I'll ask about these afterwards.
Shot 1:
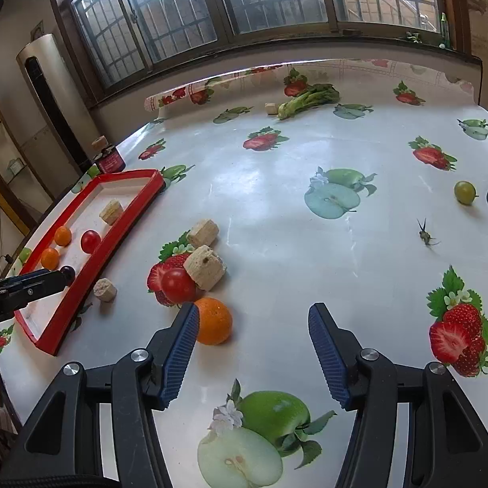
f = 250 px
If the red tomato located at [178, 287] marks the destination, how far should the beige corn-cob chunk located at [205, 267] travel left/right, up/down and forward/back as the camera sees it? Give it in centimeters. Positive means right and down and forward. -2, +2, +0
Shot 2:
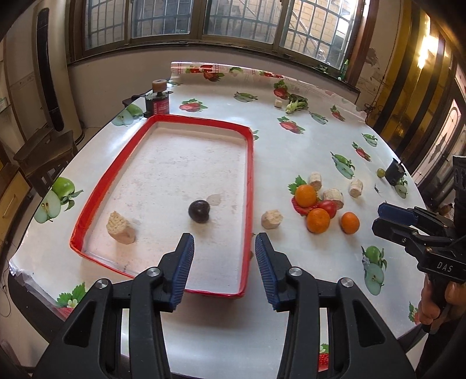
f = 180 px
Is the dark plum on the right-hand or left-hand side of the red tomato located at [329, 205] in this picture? left
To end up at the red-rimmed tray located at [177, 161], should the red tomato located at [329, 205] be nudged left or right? left
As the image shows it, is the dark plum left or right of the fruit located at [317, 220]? left
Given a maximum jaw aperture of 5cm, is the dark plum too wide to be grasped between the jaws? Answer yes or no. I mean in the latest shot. no
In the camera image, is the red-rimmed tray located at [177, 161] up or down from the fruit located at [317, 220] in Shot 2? up
